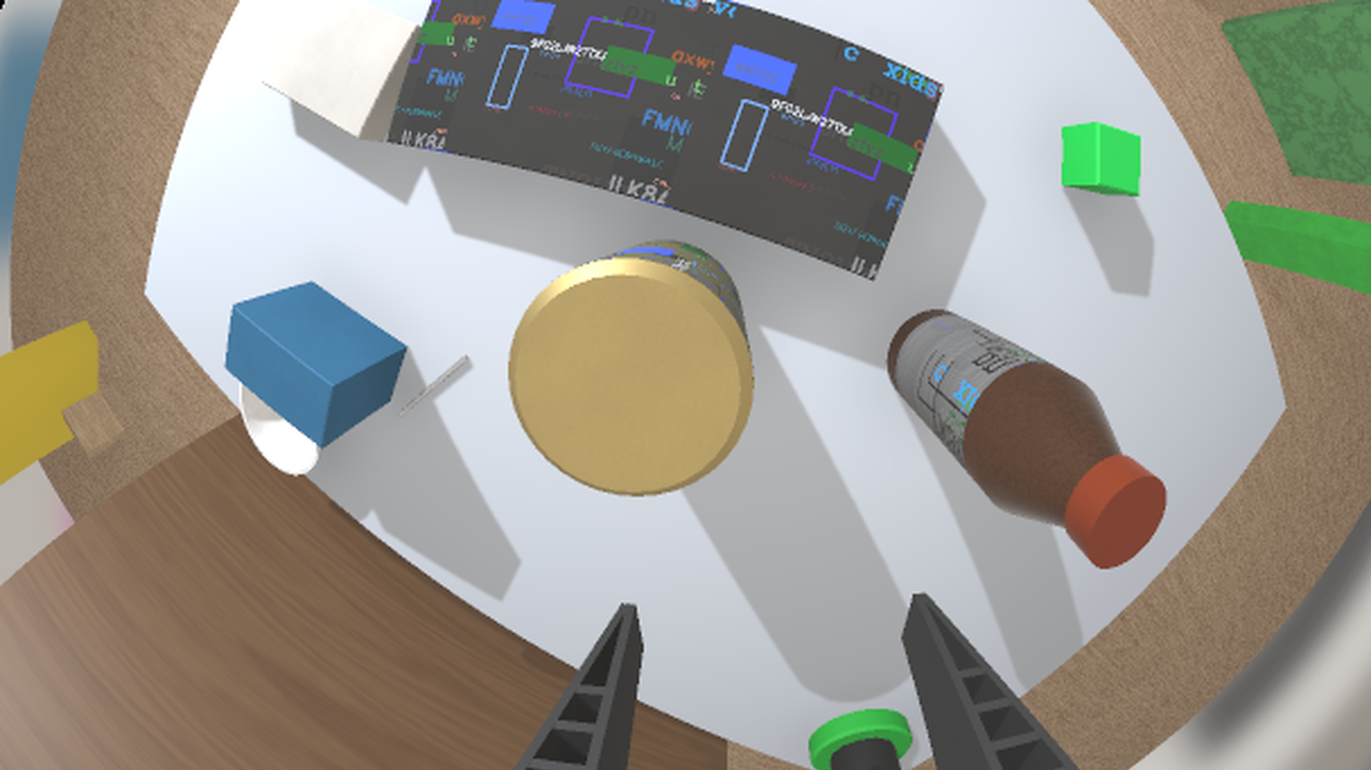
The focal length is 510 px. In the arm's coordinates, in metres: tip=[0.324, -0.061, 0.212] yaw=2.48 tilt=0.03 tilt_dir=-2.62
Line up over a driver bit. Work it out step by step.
Driver bit: pixel (434, 385)
Where the gripper would land: (749, 408)
Gap right in the picture ≈ -0.173 m
Gap up in the picture ≈ 0.019 m
Picture right, in the arm's axes = (cos(yaw), sin(yaw)) = (cos(2.48), sin(2.48)) = (-0.789, 0.614)
Picture up, in the arm's axes = (-sin(yaw), cos(yaw)) = (-0.614, -0.789)
Move = gap right × picture right + gap up × picture up = -0.173 × (-0.789, 0.614) + 0.019 × (-0.614, -0.789) = (0.125, -0.121) m
Goal = tip + move = (0.324, -0.061) + (0.125, -0.121) = (0.449, -0.182) m
Distance to move = √(0.125² + (-0.121)²) = 0.174 m
Lined up before moving (within 0.02 m)? 0.174 ≥ 0.02, so no
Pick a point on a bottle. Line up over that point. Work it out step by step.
Bottle: pixel (1026, 434)
Where the gripper would land: (749, 408)
Gap right in the picture ≈ 0.080 m
Gap up in the picture ≈ 0.037 m (measured in the arm's xy plane; from this camera angle, the point appears below the landing spot)
Picture right, in the arm's axes = (cos(yaw), sin(yaw)) = (cos(2.48), sin(2.48)) = (-0.789, 0.614)
Picture up, in the arm's axes = (-sin(yaw), cos(yaw)) = (-0.614, -0.789)
Move = gap right × picture right + gap up × picture up = 0.080 × (-0.789, 0.614) + 0.037 × (-0.614, -0.789) = (-0.086, 0.020) m
Goal = tip + move = (0.324, -0.061) + (-0.086, 0.020) = (0.238, -0.041) m
Distance to move = √((-0.086)² + 0.020²) = 0.088 m
Lined up before moving (within 0.02 m)? 0.088 ≥ 0.02, so no
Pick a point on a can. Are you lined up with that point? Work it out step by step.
Can: pixel (635, 369)
Where the gripper would land: (749, 408)
Gap right in the picture ≈ -0.036 m
Gap up in the picture ≈ 0.056 m
Picture right, in the arm's axes = (cos(yaw), sin(yaw)) = (cos(2.48), sin(2.48)) = (-0.789, 0.614)
Picture up, in the arm's axes = (-sin(yaw), cos(yaw)) = (-0.614, -0.789)
Move = gap right × picture right + gap up × picture up = -0.036 × (-0.789, 0.614) + 0.056 × (-0.614, -0.789) = (-0.006, -0.066) m
Goal = tip + move = (0.324, -0.061) + (-0.006, -0.066) = (0.318, -0.127) m
Distance to move = √((-0.006)² + (-0.066)²) = 0.066 m
Lined up (within 0.02 m)? 0.066 ≥ 0.02, so no
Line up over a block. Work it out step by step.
Block: pixel (1101, 159)
Where the gripper would land: (749, 408)
Gap right in the picture ≈ 0.173 m
Gap up in the picture ≈ 0.139 m
Picture right, in the arm's axes = (cos(yaw), sin(yaw)) = (cos(2.48), sin(2.48)) = (-0.789, 0.614)
Picture up, in the arm's axes = (-sin(yaw), cos(yaw)) = (-0.614, -0.789)
Move = gap right × picture right + gap up × picture up = 0.173 × (-0.789, 0.614) + 0.139 × (-0.614, -0.789) = (-0.222, -0.003) m
Goal = tip + move = (0.324, -0.061) + (-0.222, -0.003) = (0.102, -0.064) m
Distance to move = √((-0.222)² + (-0.003)²) = 0.222 m
Lined up before moving (within 0.02 m)? 0.222 ≥ 0.02, so no
